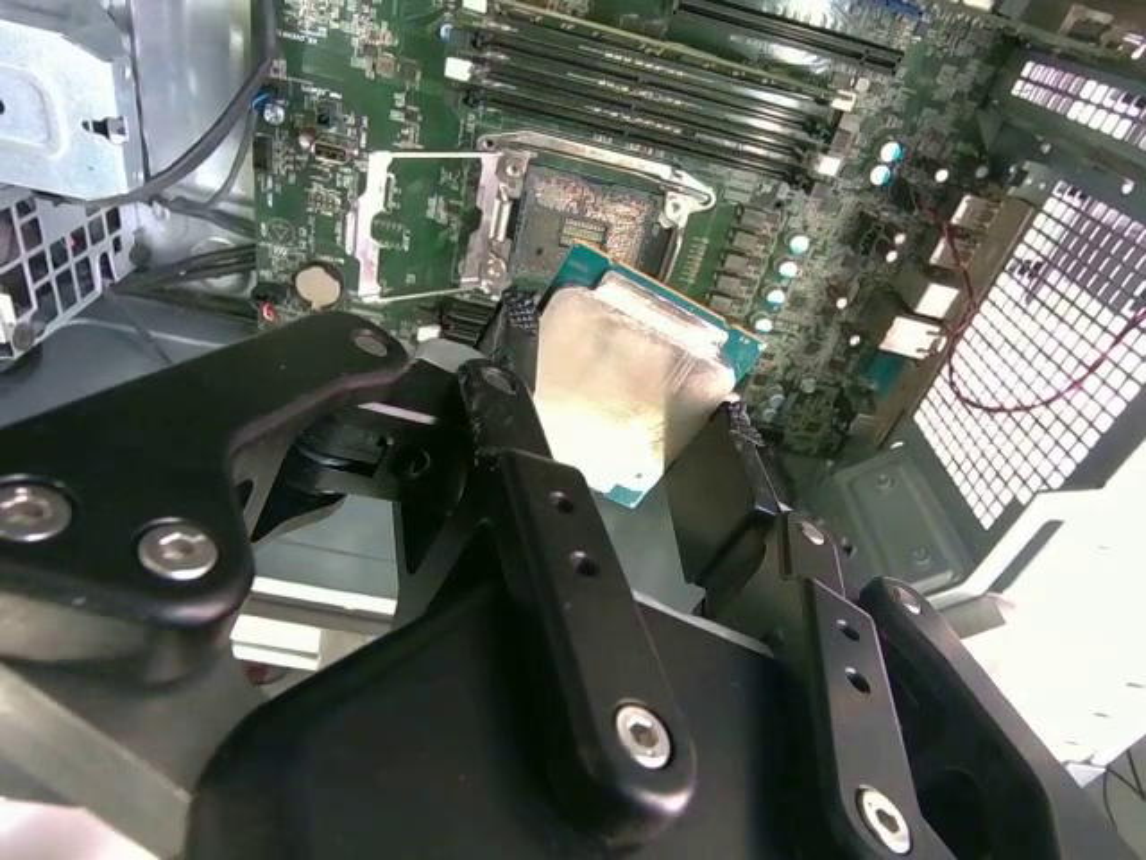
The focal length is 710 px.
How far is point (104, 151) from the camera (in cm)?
21.8
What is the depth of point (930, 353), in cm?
31.1
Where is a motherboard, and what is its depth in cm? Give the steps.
Position in the image: (758, 153)
Opposite edges: (260, 227), (933, 227)
Apparent span = 933 - 260 = 673 px
Actual span ≈ 29.4 cm
Distance = focal length * actual span / apparent span = 710 * 29.4 / 673 = 31.0 cm
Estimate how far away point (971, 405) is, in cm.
28.3
